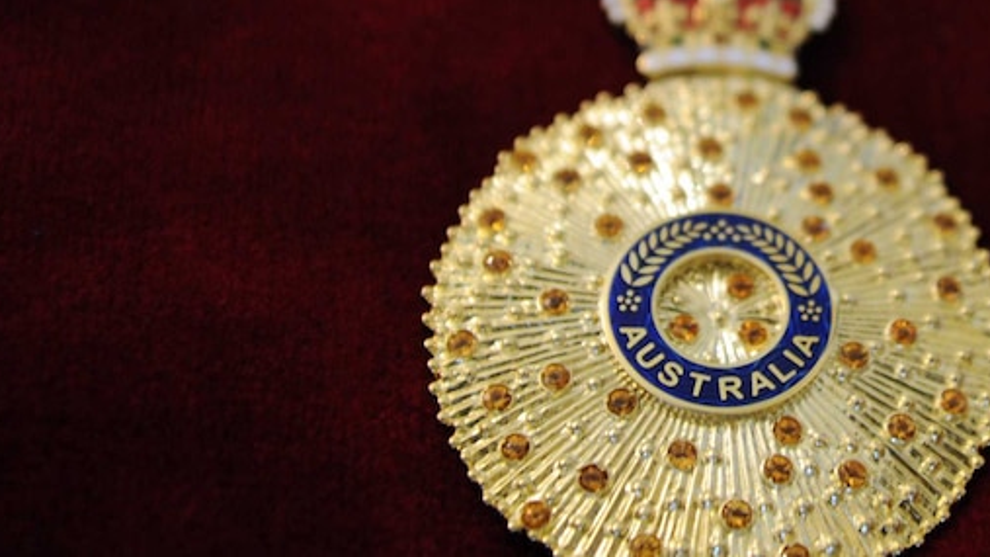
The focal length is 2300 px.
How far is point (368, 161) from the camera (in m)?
0.239
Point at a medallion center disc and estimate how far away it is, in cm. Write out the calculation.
Location: (719, 313)
Edge pixels: (606, 298), (830, 327)
Apparent size = √((830 − 606)² + (327 − 298)²) = 226 px
Real size ≈ 2.2 cm
Distance = focal length × real size ÷ apparent size = 2300 × 2.2 ÷ 226 = 22.4 cm
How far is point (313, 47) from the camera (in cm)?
24.7
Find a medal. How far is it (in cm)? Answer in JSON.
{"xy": [717, 296], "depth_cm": 23.0}
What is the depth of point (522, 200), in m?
0.236
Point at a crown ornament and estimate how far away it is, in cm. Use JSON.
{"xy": [717, 0], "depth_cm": 25.5}
